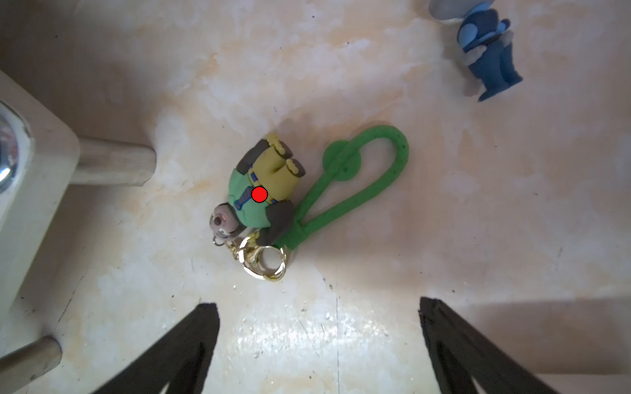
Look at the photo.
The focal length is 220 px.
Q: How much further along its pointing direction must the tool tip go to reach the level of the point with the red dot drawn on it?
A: 1.7 inches
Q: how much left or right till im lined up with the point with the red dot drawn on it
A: Left: 1.3 inches
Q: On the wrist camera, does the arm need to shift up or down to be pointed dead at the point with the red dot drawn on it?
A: Up
